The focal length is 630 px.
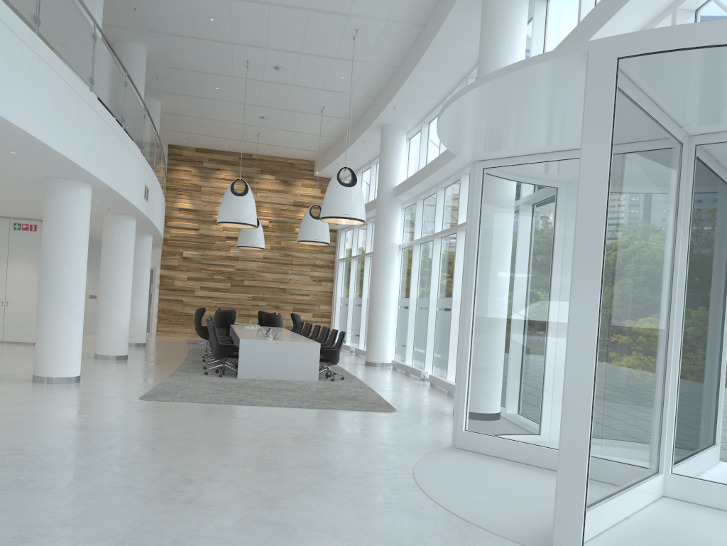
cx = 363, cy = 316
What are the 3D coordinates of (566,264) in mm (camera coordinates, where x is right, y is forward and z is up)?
(1987, 6151, 513)

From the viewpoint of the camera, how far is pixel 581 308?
3850 mm

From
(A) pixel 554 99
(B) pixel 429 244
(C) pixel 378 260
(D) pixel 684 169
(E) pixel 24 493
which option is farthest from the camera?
(C) pixel 378 260

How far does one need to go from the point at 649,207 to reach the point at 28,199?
1178 cm

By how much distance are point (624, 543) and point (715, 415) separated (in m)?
0.91

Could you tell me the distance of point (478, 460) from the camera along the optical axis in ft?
20.8

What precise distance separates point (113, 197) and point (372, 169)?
10.4 meters

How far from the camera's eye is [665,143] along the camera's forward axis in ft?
11.9

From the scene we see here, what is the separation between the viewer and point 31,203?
1268 centimetres

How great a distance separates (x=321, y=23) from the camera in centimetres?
1177

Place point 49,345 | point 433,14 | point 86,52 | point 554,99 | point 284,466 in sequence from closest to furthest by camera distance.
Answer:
point 554,99
point 284,466
point 86,52
point 49,345
point 433,14

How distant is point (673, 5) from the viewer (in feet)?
18.0

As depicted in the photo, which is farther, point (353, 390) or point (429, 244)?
point (429, 244)

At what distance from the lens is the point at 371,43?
41.0 feet

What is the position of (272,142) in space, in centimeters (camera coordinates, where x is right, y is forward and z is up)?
(-301, 2075, 573)

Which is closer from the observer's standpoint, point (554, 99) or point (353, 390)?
point (554, 99)

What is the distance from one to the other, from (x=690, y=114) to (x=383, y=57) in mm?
10556

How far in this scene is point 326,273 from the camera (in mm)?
23203

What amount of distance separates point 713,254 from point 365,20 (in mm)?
9635

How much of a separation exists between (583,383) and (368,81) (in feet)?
40.4

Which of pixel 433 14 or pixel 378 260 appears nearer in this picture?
pixel 433 14

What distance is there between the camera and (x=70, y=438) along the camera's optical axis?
6123 millimetres

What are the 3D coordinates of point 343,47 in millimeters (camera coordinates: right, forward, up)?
(-410, 12761, 5453)
